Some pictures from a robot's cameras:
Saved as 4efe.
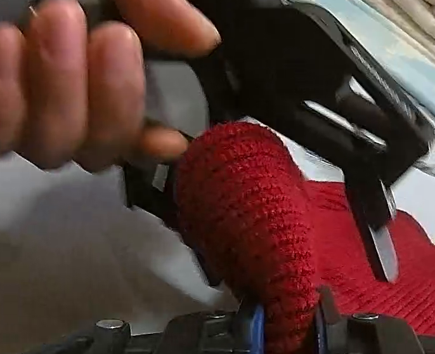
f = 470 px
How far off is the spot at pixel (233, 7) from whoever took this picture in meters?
The spot at pixel (233, 7) sits about 0.172 meters away.

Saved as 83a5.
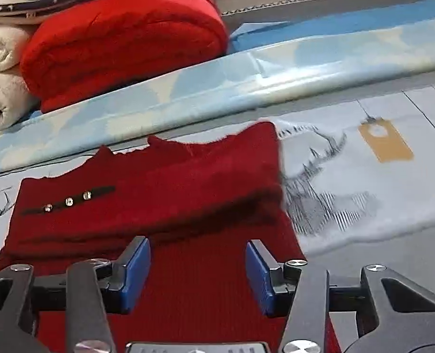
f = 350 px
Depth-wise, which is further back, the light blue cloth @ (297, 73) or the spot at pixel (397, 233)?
The light blue cloth @ (297, 73) sits farther back.

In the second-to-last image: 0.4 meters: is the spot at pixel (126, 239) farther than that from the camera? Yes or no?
No.

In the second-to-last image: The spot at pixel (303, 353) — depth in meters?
Approximately 0.113 meters.

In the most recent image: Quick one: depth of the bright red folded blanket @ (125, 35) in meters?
Estimated at 0.830 meters.

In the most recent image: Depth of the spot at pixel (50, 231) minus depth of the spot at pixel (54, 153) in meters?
My estimate is -0.247 meters.

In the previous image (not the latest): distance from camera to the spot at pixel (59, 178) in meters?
About 0.379 meters from the camera.

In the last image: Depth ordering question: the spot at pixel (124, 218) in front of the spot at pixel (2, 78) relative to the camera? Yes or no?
Yes.

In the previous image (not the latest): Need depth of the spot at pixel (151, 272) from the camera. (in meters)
Close to 0.331 meters.

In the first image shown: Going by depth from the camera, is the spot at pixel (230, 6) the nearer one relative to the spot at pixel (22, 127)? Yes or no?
No.

